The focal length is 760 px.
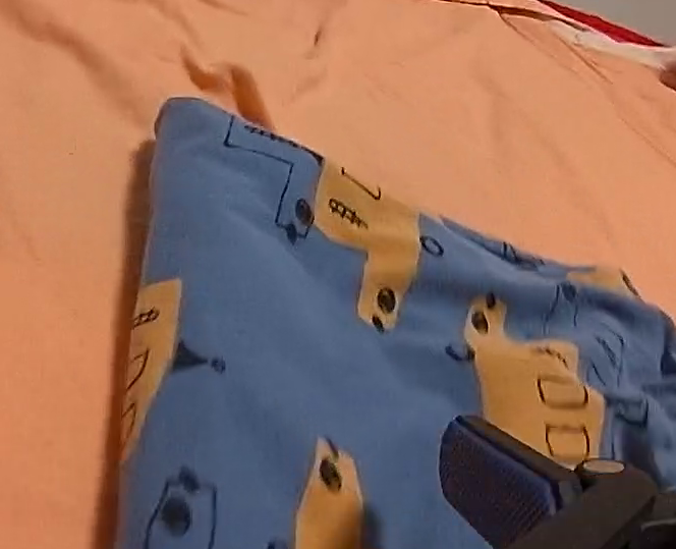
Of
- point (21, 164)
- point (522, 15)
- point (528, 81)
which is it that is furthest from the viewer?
point (522, 15)

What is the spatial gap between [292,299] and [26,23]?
22.2 centimetres

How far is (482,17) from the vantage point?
638mm

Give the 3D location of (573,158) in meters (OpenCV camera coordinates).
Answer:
(0.151, -0.071, 0.463)

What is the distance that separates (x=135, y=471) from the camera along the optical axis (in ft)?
0.543

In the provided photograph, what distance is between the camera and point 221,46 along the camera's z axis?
39.0 centimetres

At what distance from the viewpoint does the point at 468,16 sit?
62.4 cm

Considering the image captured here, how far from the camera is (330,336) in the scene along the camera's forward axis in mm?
220

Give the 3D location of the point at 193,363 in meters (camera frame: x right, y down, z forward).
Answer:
(-0.036, 0.022, 0.187)

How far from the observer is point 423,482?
0.198 metres

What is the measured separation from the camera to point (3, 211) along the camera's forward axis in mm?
236

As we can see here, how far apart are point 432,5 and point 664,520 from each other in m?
0.572

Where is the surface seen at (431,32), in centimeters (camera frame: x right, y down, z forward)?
(7.3, -17.8, 54.6)

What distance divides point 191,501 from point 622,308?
0.189 meters

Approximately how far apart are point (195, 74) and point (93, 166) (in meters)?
0.103

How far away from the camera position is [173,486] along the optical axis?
162 mm

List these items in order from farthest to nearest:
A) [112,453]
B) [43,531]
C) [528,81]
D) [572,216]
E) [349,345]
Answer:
[528,81], [572,216], [349,345], [112,453], [43,531]

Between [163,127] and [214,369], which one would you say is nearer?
[214,369]

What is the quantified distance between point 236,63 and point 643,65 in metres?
0.602

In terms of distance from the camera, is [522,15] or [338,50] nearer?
[338,50]

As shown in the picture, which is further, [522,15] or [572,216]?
[522,15]

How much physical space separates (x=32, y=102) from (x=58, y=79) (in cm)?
2.4

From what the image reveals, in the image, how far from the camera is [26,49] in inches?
12.54
